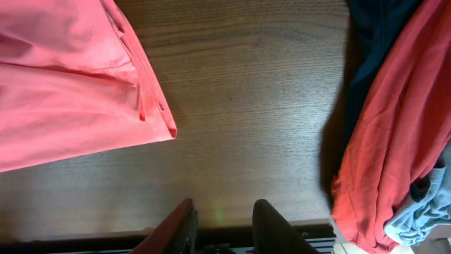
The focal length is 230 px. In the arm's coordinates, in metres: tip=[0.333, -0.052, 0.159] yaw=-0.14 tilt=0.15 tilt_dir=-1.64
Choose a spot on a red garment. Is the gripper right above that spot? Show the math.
Red garment: at (402, 135)
Spot straight below the gripper: (222, 70)
Gap right in the picture ≈ 0.178 m
Gap up in the picture ≈ -0.049 m
Picture right, in the arm's axes = (cos(yaw), sin(yaw)) = (cos(-0.14), sin(-0.14)) = (0.990, -0.140)
Picture up, in the arm's axes = (-sin(yaw), cos(yaw)) = (0.140, 0.990)
Move = gap right × picture right + gap up × picture up = 0.178 × (0.990, -0.140) + (-0.049) × (0.140, 0.990) = (0.169, -0.073) m
Goal = tip + move = (0.333, -0.052) + (0.169, -0.073) = (0.502, -0.125) m
Distance to move = √(0.169² + (-0.073)²) = 0.184 m
Lined up (within 0.02 m)? 0.184 ≥ 0.02, so no
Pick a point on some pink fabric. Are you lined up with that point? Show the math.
Pink fabric: at (83, 105)
Spot straight below the gripper: (222, 70)
Gap right in the picture ≈ -0.155 m
Gap up in the picture ≈ -0.038 m
Picture right, in the arm's axes = (cos(yaw), sin(yaw)) = (cos(-0.14), sin(-0.14)) = (0.990, -0.140)
Picture up, in the arm's axes = (-sin(yaw), cos(yaw)) = (0.140, 0.990)
Move = gap right × picture right + gap up × picture up = -0.155 × (0.990, -0.140) + (-0.038) × (0.140, 0.990) = (-0.159, -0.016) m
Goal = tip + move = (0.333, -0.052) + (-0.159, -0.016) = (0.174, -0.068) m
Distance to move = √((-0.159)² + (-0.016)²) = 0.160 m
Lined up (within 0.02 m)? 0.160 ≥ 0.02, so no
